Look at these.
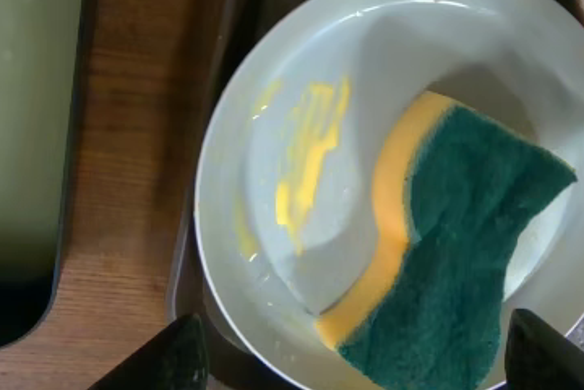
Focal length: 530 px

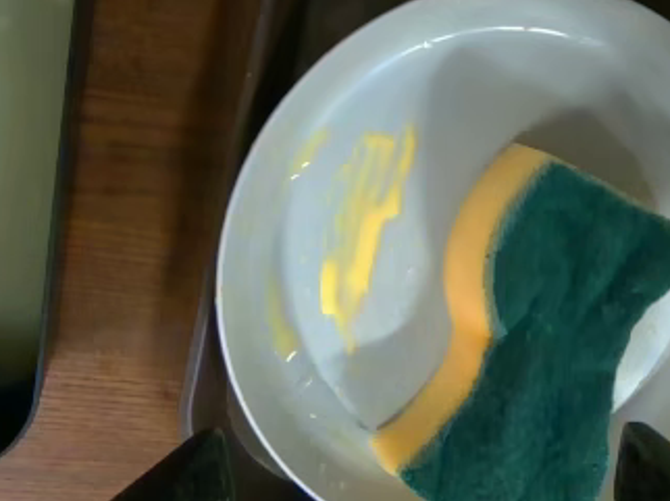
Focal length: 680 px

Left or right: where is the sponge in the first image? right
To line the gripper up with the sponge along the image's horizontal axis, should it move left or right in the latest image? right
